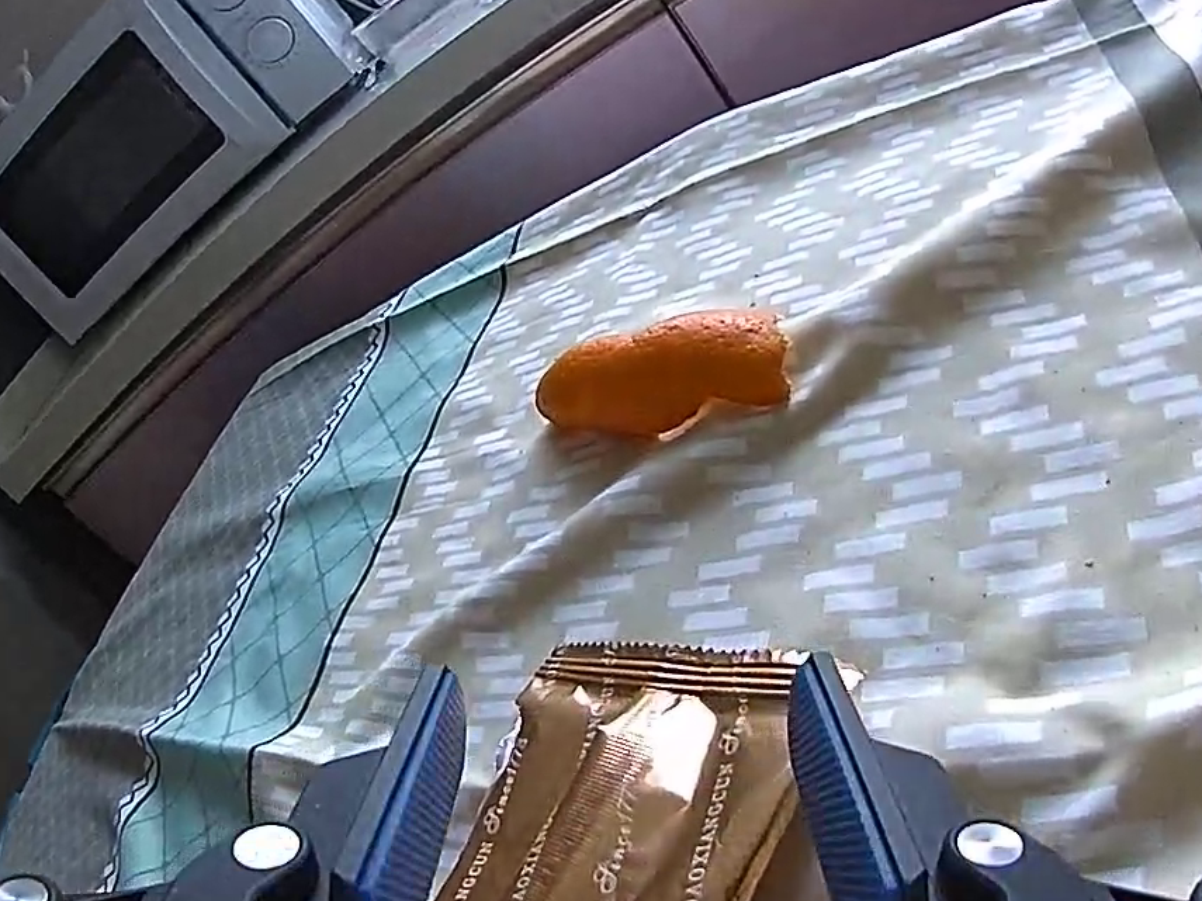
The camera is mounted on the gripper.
<question>so where's the orange peel relative to the camera? x, y, z please, in m, axes x right, y up, z backward.</question>
<answer>(0.004, 0.025, -0.235)</answer>
